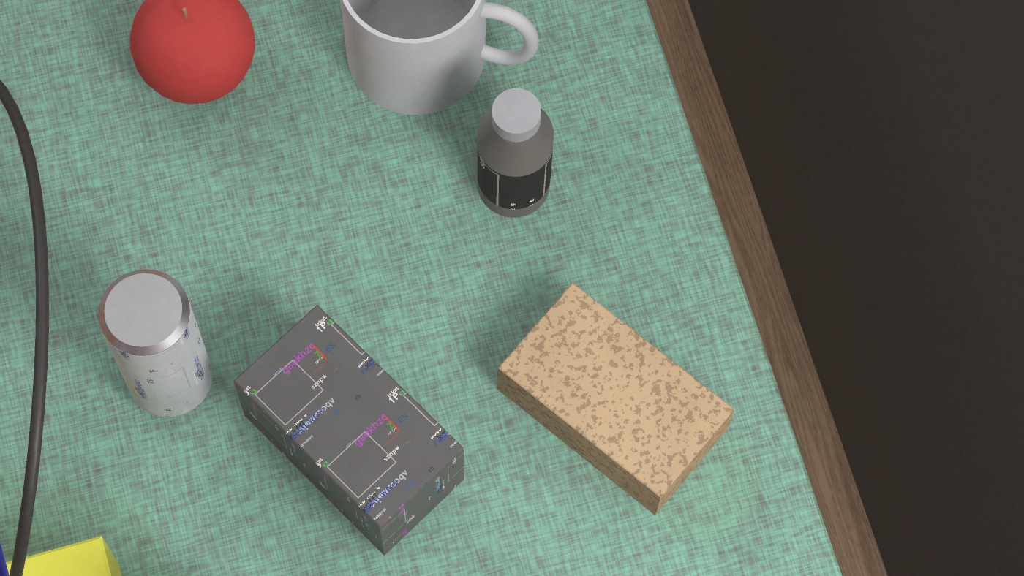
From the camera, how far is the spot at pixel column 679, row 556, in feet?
4.8
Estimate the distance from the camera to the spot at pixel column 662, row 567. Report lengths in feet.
4.8
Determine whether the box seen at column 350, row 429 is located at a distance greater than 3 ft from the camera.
yes
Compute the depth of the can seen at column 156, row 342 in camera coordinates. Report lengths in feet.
4.5
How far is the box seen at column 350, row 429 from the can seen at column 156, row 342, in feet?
0.4
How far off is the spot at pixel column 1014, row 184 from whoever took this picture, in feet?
5.2
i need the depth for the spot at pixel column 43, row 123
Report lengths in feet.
5.1
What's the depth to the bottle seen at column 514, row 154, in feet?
4.8
